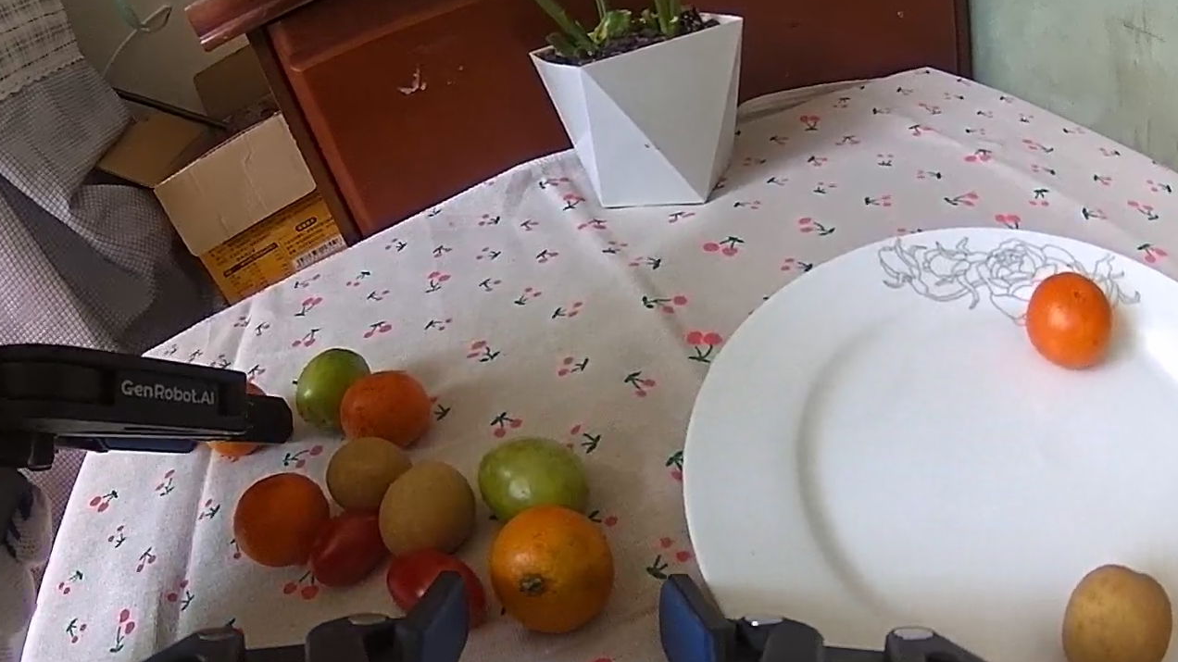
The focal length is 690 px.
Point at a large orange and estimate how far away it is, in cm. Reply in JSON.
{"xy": [552, 557], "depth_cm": 15.9}
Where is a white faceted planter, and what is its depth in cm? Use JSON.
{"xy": [650, 115], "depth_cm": 28.5}
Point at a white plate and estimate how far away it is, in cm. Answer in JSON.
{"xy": [886, 461], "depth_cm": 17.4}
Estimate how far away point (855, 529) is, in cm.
16.3
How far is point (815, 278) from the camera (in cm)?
22.2
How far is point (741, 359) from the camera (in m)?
0.206
